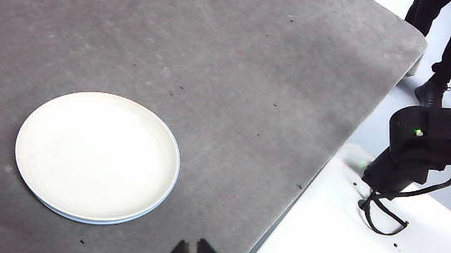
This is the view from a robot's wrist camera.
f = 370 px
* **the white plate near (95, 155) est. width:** 0.209 m
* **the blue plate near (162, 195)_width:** 0.210 m
